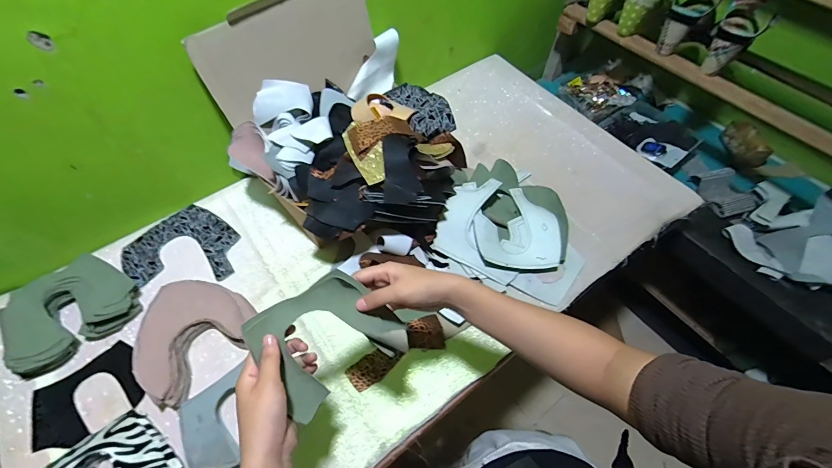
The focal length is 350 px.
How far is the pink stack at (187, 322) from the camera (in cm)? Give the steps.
Edges: (141, 387), (241, 294)
True size ≈ 22.1 cm
Size in pixels = √((241 − 141)² + (387 − 294)²) = 137 px
Depth = focal length × true size ÷ size in pixels = 350 × 22.1 ÷ 137 = 56.5 cm
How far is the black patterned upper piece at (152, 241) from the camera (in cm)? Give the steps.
Edges: (122, 249), (238, 239)
True size ≈ 21.8 cm
Size in pixels = √((238 − 122)² + (249 − 239)²) = 116 px
Depth = focal length × true size ÷ size in pixels = 350 × 21.8 ÷ 116 = 65.8 cm
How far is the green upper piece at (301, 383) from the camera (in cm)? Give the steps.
Edges: (287, 412), (406, 325)
True size ≈ 15.7 cm
Size in pixels = √((406 − 287)² + (412 − 325)²) = 147 px
Depth = focal length × true size ÷ size in pixels = 350 × 15.7 ÷ 147 = 37.4 cm
